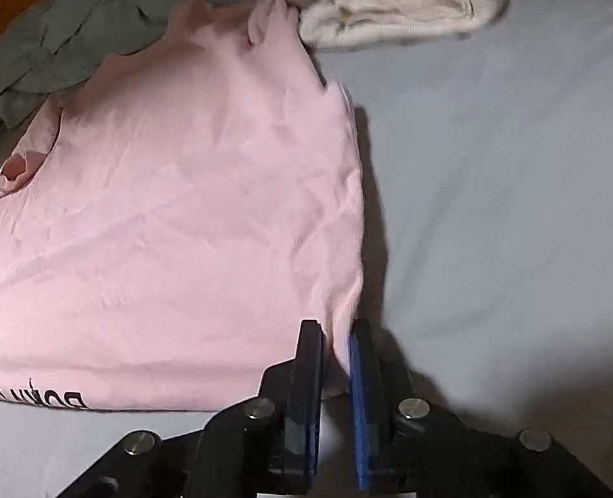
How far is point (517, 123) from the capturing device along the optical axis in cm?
15.1

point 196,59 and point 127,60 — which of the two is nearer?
point 196,59

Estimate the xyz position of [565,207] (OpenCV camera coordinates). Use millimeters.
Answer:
(95, -14, 121)

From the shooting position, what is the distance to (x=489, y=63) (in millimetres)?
183

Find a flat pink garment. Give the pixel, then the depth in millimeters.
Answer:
(168,207), 209 millimeters

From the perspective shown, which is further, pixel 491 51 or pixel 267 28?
pixel 267 28

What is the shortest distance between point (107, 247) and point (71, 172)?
6.47 inches

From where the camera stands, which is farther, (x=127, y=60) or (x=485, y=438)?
(x=127, y=60)

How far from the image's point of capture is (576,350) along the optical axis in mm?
97

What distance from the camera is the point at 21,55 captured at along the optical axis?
2.113 feet

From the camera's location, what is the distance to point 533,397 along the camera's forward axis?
9.7cm

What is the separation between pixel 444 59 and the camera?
202mm

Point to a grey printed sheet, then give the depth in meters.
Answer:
(527, 195), 0.131 meters

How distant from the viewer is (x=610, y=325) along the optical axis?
95mm

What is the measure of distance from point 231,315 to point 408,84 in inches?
6.01

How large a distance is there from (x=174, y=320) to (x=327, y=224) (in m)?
0.077

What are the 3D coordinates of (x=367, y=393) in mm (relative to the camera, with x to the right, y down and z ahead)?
(14, 34, 86)

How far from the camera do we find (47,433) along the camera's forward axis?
153 mm

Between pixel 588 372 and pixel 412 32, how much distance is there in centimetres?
23.2
